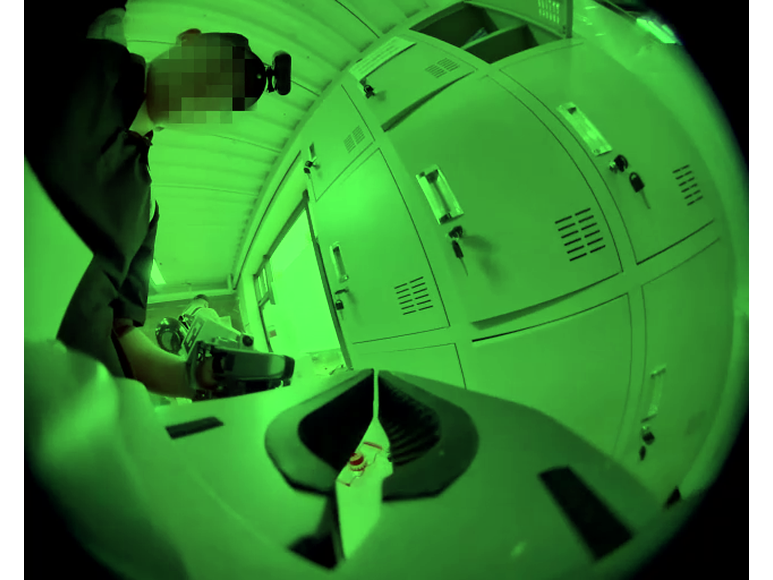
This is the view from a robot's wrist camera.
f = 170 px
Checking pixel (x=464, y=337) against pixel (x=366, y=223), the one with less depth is pixel (x=464, y=337).
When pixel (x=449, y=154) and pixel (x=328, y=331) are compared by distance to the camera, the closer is pixel (x=449, y=154).
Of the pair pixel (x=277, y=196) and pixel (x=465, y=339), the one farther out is pixel (x=277, y=196).
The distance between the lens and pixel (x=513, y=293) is 21.1 centimetres.
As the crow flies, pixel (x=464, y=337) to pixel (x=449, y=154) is 31.6 centimetres.
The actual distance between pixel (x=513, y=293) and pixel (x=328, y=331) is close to 180.1 centimetres.
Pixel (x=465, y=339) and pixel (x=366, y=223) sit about 31.0 centimetres from each other.
